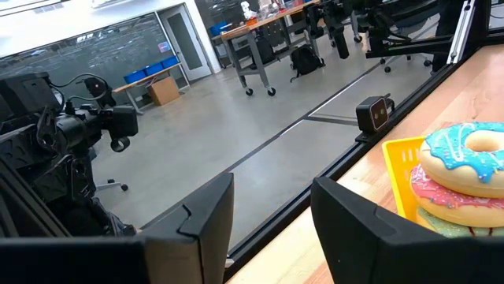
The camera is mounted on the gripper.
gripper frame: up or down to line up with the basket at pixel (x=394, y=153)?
Move down.
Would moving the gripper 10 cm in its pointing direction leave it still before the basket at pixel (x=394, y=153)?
yes
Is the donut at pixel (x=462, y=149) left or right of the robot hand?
From what I can see, right.
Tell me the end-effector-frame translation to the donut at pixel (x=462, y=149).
The gripper should go 15.6 cm right, 2.1 cm down and 8.9 cm forward.
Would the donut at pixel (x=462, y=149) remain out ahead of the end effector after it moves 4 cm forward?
yes
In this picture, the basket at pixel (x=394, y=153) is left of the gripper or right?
Confirmed: right.
